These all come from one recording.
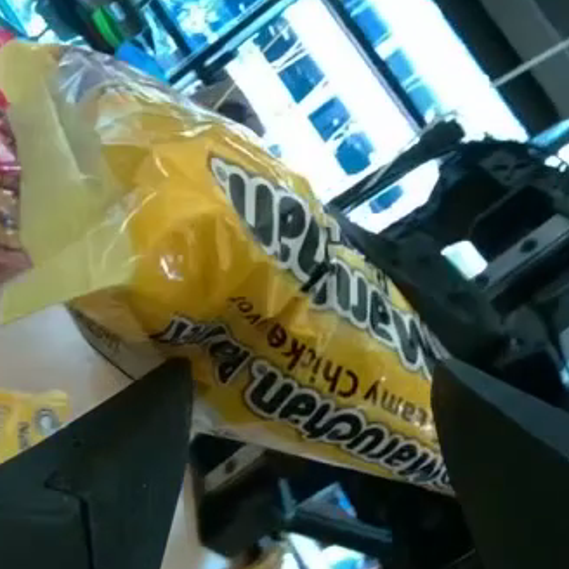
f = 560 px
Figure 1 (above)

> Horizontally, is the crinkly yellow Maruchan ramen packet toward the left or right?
Left.
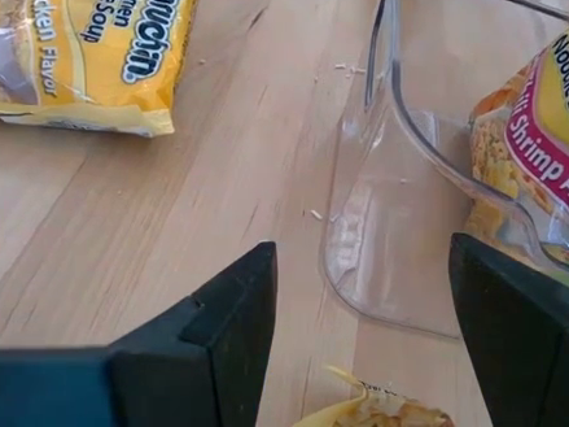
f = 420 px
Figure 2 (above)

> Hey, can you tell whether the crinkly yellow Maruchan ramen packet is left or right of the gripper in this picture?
Left.
